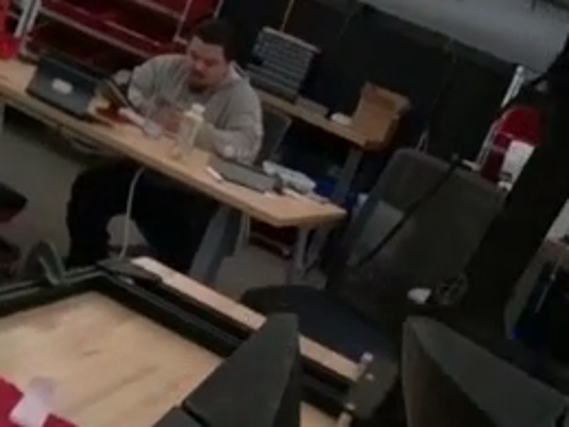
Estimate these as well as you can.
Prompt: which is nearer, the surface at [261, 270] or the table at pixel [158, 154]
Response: table at pixel [158, 154]

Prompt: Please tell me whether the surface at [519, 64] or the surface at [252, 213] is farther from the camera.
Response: surface at [519, 64]

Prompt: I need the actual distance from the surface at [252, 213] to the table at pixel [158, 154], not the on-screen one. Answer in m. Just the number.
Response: 0.42

